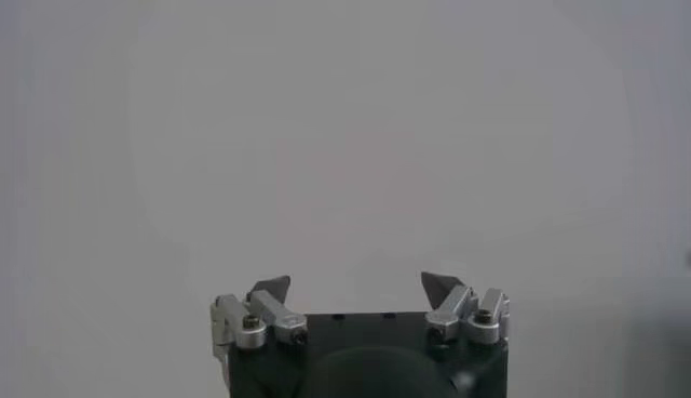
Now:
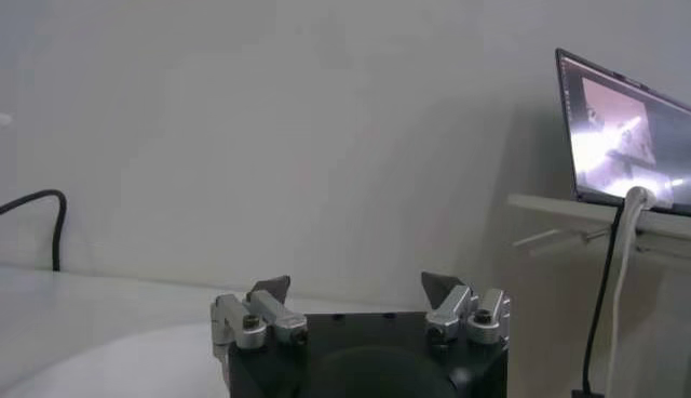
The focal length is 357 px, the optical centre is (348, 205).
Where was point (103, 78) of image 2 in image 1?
[133, 293]
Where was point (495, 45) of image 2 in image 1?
[597, 240]
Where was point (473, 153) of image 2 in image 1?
[579, 380]
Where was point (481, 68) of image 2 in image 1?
[580, 268]
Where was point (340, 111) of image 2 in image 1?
hidden
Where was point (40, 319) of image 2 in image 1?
out of view
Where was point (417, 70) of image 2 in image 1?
[497, 275]
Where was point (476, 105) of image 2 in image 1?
[578, 315]
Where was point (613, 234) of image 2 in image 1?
out of view
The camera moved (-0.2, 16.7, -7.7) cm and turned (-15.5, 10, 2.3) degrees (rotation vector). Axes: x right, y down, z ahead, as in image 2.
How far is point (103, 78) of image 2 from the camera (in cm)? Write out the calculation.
Match in image 1: (133, 293)
Lens distortion: small
With the camera's turn undone = (133, 293) rotated by (15.5, -10, -2.3) degrees = (49, 210)
Parallax in y = 210 - 78 = 132 px
Pixels from centre = 210 - 205 = 5 px
Depth = (focal length * move down - pixels from centre * move ahead) / parallax = (357 * 16.7 - 5 * (-7.7)) / 132 = (5961.9 - (-38.5)) / 132 = 6000.4 / 132 = 45.5 cm
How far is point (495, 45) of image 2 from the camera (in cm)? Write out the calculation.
Match in image 1: (597, 240)
Lens distortion: small
With the camera's turn undone = (597, 240) rotated by (15.5, -10, -2.3) degrees = (515, 136)
Parallax in y = 136 - 45 = 91 px
Pixels from centre = 136 - 205 = -69 px
Depth = (focal length * move down - pixels from centre * move ahead) / parallax = (357 * 16.7 - (-69) * (-7.7)) / 91 = (5961.9 - 531.3) / 91 = 5430.6 / 91 = 59.7 cm
